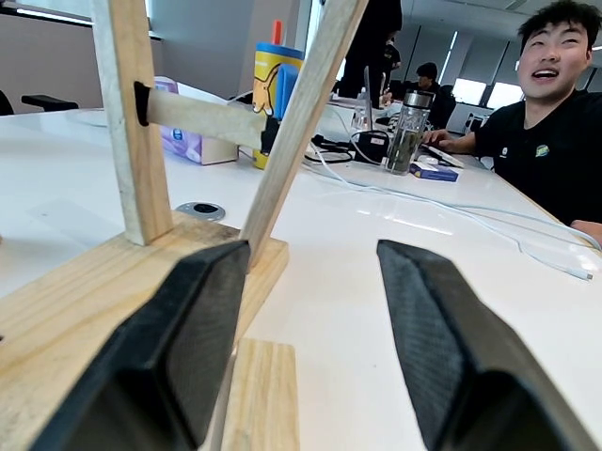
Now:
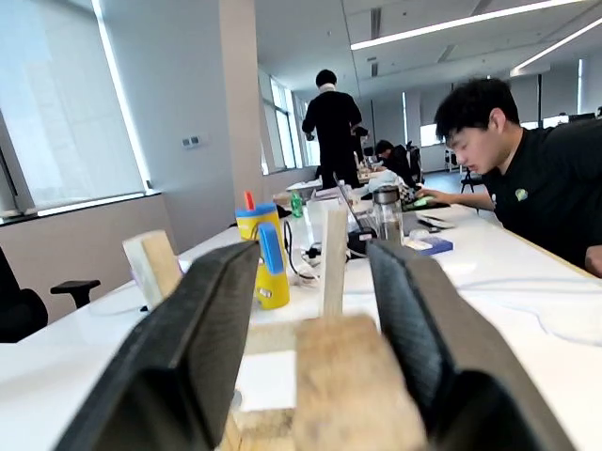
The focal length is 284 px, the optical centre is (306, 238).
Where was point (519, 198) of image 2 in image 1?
[538, 154]
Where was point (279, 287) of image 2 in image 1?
hidden
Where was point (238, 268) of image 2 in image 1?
on the gripper
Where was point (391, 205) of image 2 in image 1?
[418, 111]
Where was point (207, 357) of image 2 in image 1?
on the gripper
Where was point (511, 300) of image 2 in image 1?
[498, 226]
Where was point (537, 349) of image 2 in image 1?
[511, 260]
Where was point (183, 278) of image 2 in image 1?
on the gripper
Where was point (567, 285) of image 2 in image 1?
[551, 232]
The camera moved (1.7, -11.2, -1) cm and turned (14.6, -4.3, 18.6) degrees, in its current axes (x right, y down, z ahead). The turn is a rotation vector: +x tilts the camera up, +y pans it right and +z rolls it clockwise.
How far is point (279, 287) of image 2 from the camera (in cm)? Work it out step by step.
In image 1: hidden, so can't triangulate
Estimated depth ≈ 58.0 cm
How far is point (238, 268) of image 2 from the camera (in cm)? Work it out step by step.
In image 1: it moves with the camera, so can't triangulate
Estimated depth ≈ 7.9 cm
